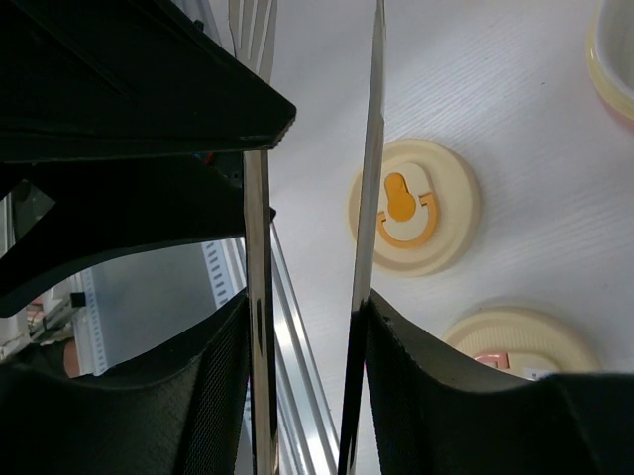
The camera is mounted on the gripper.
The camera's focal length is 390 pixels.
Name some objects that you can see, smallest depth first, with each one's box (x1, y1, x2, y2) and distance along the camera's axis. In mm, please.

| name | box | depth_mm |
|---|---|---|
| beige round lid | [443, 308, 600, 380] | 265 |
| beige round lid | [348, 140, 481, 276] | 308 |

